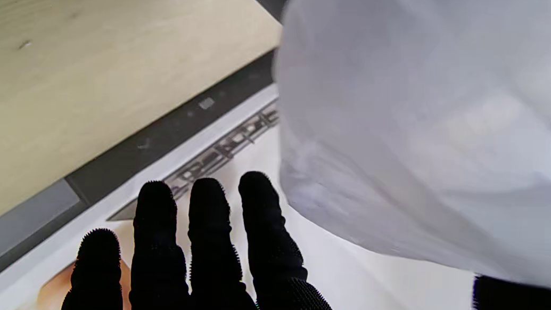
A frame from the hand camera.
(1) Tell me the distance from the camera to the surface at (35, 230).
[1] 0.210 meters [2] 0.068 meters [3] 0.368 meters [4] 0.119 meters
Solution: [3] 0.368 meters
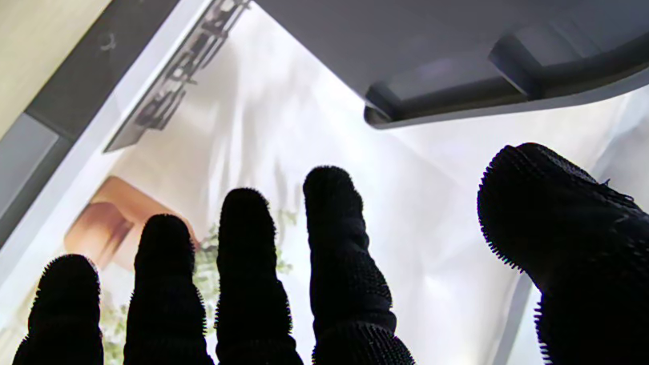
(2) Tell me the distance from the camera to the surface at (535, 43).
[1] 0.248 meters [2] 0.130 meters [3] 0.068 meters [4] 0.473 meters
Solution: [2] 0.130 meters
